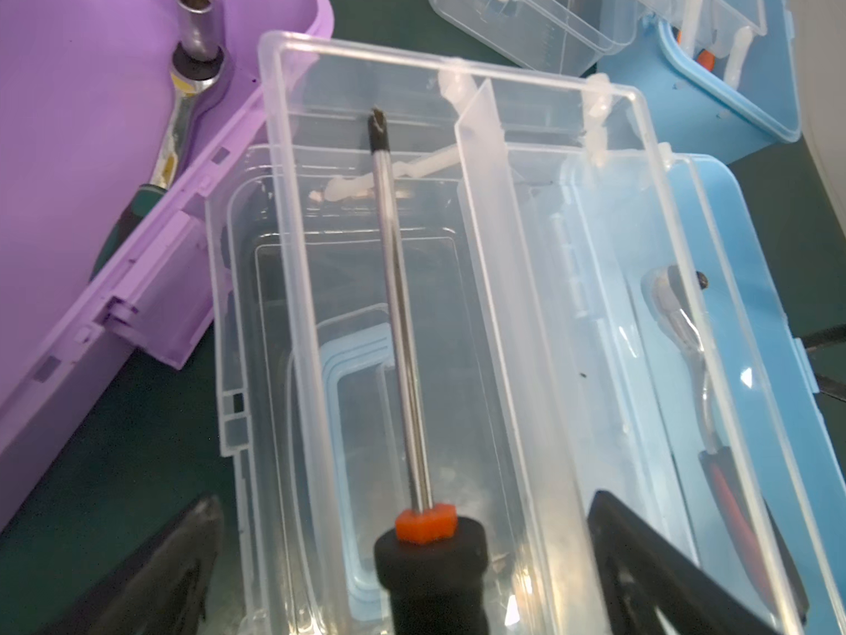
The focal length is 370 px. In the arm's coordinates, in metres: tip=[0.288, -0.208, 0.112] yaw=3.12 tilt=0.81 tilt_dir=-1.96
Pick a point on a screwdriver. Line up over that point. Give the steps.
Screwdriver: pixel (425, 606)
Going straight down, the gripper lands at: (406, 520)
Error right in the image ≈ -0.002 m
Error up in the image ≈ -0.013 m
Image right, in the arm's axes = (cos(yaw), sin(yaw)) = (cos(3.12), sin(3.12)) = (-1.000, 0.022)
Image up, in the arm's axes = (-sin(yaw), cos(yaw)) = (-0.022, -1.000)
Move = error right × image right + error up × image up = -0.002 × (-1.000, 0.022) + (-0.013) × (-0.022, -1.000) = (0.002, 0.013) m
New position = tip + move = (0.288, -0.208) + (0.002, 0.013) = (0.290, -0.195) m
Length of the move = √(0.002² + 0.013²) = 0.013 m
Lined up to begin with (within 0.02 m)? 0.013 < 0.02, so yes
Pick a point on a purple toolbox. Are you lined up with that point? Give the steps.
Purple toolbox: pixel (26, 93)
Going straight down, the gripper lands at: (406, 520)
Error right in the image ≈ -0.155 m
Error up in the image ≈ 0.162 m
Image right, in the arm's axes = (cos(yaw), sin(yaw)) = (cos(3.12), sin(3.12)) = (-1.000, 0.022)
Image up, in the arm's axes = (-sin(yaw), cos(yaw)) = (-0.022, -1.000)
Move = error right × image right + error up × image up = -0.155 × (-1.000, 0.022) + 0.162 × (-0.022, -1.000) = (0.151, -0.165) m
New position = tip + move = (0.288, -0.208) + (0.151, -0.165) = (0.439, -0.373) m
Length of the move = √(0.151² + (-0.165)²) = 0.224 m
Lined up (within 0.02 m)? 0.224 ≥ 0.02, so no
